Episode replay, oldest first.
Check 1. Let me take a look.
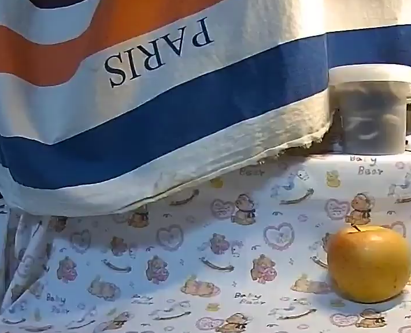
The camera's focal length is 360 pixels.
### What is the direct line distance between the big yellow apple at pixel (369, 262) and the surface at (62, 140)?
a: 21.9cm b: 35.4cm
b

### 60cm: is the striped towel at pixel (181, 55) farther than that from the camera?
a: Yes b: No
b

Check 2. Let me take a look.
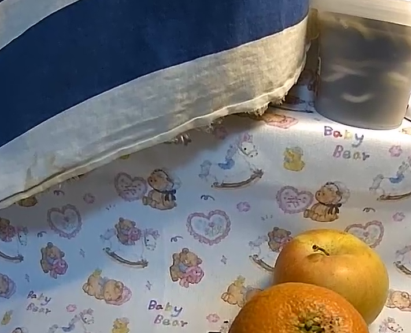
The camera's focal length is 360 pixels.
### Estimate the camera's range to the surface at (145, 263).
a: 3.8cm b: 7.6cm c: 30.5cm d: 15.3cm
c

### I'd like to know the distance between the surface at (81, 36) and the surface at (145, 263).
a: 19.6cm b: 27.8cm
a

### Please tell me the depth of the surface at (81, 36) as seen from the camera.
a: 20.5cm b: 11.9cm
a

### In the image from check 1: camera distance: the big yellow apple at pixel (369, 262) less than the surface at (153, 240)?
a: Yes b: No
a

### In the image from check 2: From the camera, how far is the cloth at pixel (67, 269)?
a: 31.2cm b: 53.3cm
a

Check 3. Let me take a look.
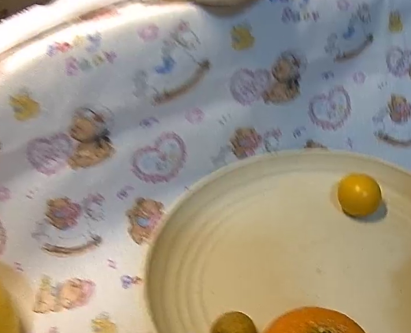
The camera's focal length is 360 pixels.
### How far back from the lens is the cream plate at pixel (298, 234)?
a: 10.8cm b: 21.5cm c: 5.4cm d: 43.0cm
b

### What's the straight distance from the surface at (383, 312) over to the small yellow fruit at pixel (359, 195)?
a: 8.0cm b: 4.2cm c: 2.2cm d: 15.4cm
a

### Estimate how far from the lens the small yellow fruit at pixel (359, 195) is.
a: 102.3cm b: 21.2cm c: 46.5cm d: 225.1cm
b

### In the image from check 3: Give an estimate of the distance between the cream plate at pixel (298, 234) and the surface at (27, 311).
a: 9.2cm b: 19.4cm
b

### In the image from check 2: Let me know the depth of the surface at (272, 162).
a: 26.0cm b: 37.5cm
a

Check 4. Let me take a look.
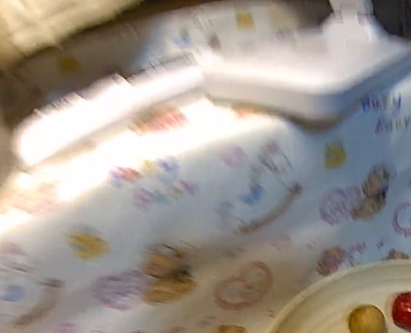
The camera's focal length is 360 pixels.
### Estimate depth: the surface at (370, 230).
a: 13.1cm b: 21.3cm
b

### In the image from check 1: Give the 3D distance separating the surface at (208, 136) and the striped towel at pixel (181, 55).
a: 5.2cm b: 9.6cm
b

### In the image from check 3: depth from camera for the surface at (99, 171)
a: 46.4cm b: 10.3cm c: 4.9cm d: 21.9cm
d

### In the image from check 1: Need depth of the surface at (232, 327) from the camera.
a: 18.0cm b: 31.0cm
b

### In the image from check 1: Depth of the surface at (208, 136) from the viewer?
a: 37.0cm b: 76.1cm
a

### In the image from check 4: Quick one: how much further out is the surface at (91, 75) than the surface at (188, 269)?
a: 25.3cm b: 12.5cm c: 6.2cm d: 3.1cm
c

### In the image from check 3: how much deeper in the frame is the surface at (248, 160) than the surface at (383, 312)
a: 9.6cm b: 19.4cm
a

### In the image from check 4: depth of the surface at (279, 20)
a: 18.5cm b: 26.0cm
b

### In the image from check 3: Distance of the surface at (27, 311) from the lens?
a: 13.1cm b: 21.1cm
b

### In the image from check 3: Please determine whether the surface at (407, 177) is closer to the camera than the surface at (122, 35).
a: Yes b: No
b

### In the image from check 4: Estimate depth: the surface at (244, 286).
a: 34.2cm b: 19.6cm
b

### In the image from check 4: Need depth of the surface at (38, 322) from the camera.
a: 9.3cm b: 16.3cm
b

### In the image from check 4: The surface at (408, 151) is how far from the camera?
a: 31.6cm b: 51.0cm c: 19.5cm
c

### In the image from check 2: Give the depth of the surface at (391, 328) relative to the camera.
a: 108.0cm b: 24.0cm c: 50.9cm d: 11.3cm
b

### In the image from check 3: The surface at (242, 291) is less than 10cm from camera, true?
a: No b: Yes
a

